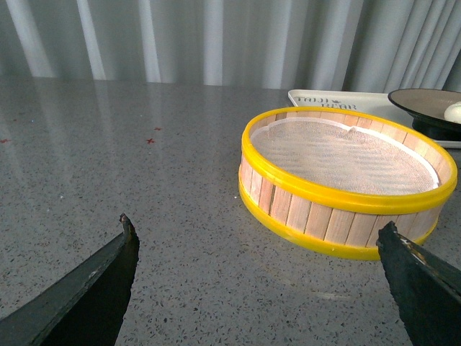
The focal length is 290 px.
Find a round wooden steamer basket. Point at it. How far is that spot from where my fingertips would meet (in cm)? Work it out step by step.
Where the fingertips would meet: pixel (255, 237), depth ~ 10.2 cm
Round wooden steamer basket: pixel (327, 220), depth ~ 24.3 cm
Forward = object depth - fingertip depth = 24.3 - 10.2 = 14.1 cm
Right of the fingertips ~ 7.4 cm
Down from the fingertips ~ 1.5 cm
Straight-line distance = sqrt(forward**2 + right**2 + down**2) = sqrt(14.1**2 + 7.4**2 + 1.5**2) = 16.0 cm
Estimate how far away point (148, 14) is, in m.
0.641
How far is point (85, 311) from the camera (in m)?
0.068
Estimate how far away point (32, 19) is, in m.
0.657
